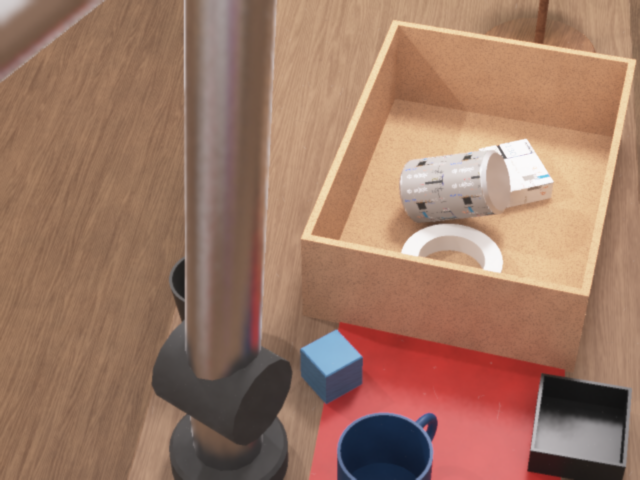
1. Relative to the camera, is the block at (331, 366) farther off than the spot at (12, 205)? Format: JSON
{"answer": false}
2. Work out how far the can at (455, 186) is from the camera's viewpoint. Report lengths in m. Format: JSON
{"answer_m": 1.50}
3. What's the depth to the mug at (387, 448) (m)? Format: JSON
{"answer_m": 1.32}
